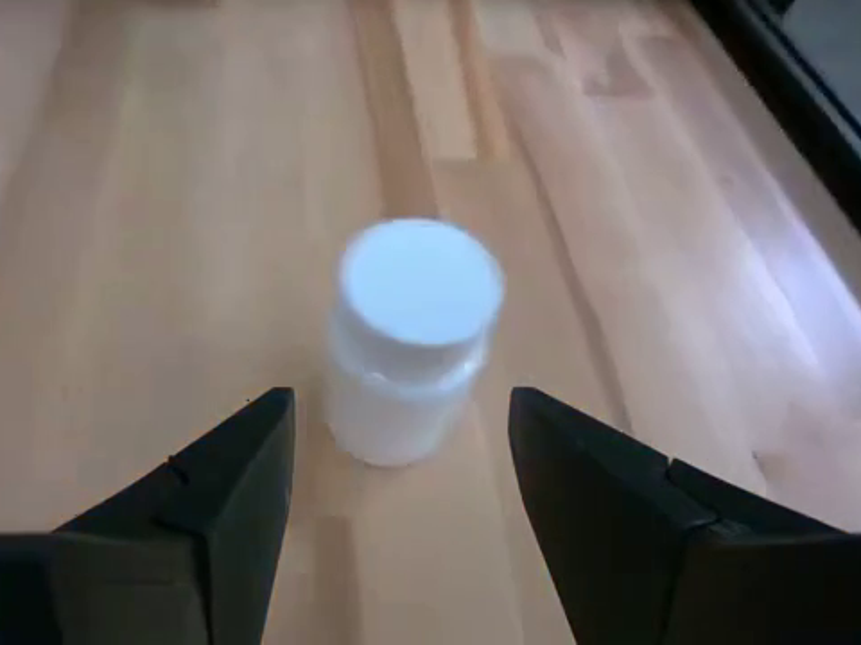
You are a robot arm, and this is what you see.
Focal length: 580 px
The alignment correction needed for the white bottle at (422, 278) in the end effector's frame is 0.3 cm right and 2.0 cm up.
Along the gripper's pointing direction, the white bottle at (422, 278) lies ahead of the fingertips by 2.7 cm.
